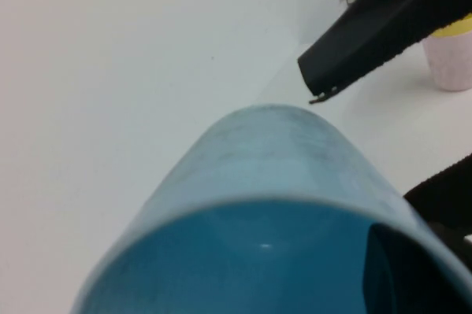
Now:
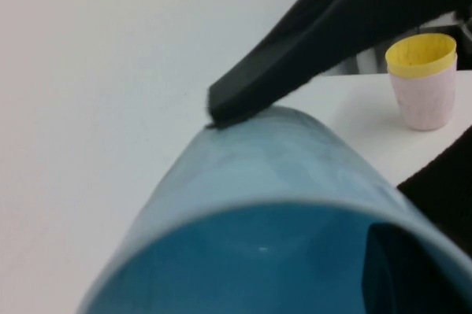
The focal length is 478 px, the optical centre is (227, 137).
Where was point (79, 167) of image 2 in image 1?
[131, 125]
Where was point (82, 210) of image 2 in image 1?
[134, 167]
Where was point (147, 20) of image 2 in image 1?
out of view
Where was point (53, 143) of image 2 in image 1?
[108, 102]
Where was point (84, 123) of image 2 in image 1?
[136, 83]
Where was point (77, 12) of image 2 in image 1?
out of view
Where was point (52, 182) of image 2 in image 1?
[107, 139]
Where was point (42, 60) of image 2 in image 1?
[97, 19]
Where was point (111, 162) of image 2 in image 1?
[161, 122]
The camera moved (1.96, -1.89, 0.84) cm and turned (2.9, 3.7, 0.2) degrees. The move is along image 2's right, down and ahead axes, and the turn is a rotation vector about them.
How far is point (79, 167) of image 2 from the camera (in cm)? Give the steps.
In image 1: (131, 125)
Lens distortion: small
Without the rotation = (131, 125) rotated by (-2.9, -3.7, -0.2) degrees = (98, 150)
Shift in x = 98 - 79 = 19 px
Pixels from centre = 98 - 227 = -129 px
Depth = (focal length · move right - pixels from centre · move ahead) / shift = (478 · 1.96 - (-129) · 0.84) / 19 = (936.88 - (-108.36)) / 19 = 1045.24 / 19 = 55.0 cm
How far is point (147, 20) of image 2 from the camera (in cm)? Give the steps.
In image 1: out of view, so can't triangulate
Depth ≈ 61.5 cm
